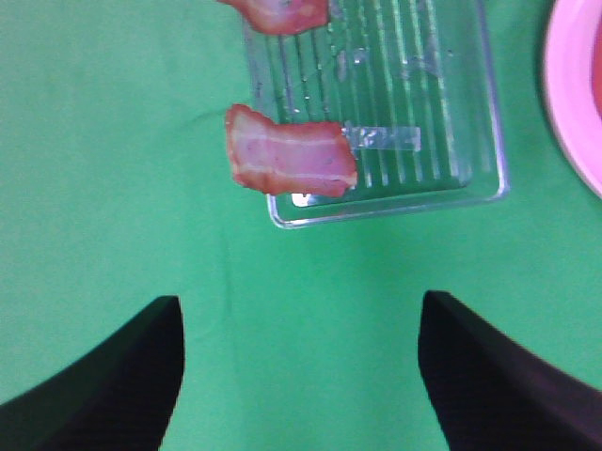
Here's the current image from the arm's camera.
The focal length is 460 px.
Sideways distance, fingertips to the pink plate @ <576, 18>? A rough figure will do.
Roughly 7 inches to the right.
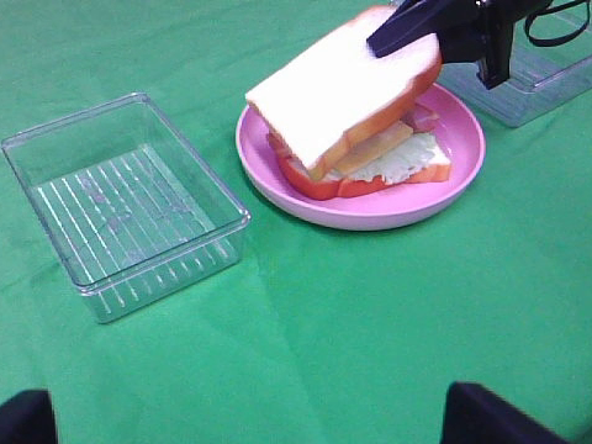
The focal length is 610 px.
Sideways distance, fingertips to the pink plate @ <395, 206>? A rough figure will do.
Roughly 5 inches to the right.
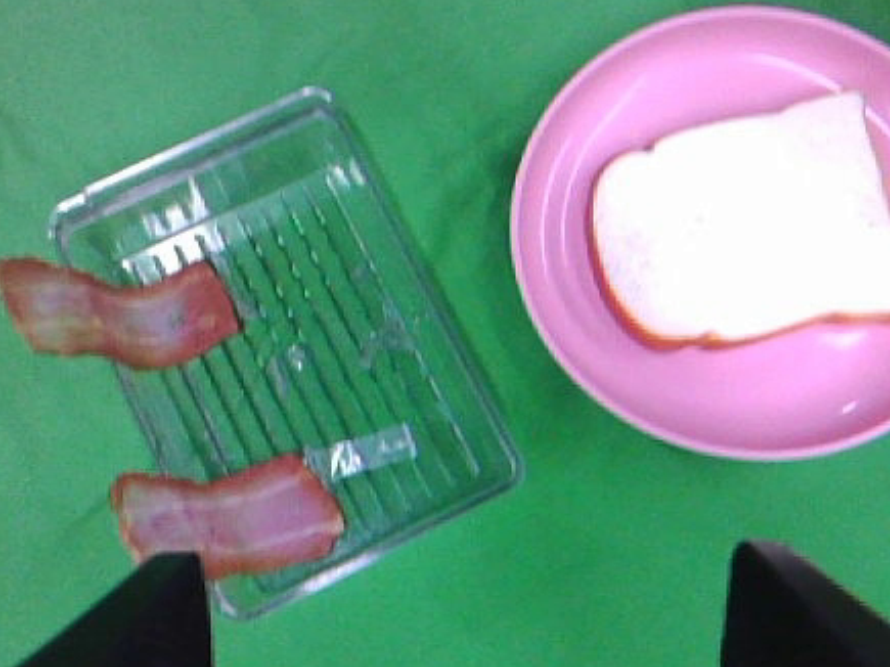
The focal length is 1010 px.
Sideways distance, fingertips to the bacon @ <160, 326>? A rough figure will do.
Roughly 5 inches to the left.
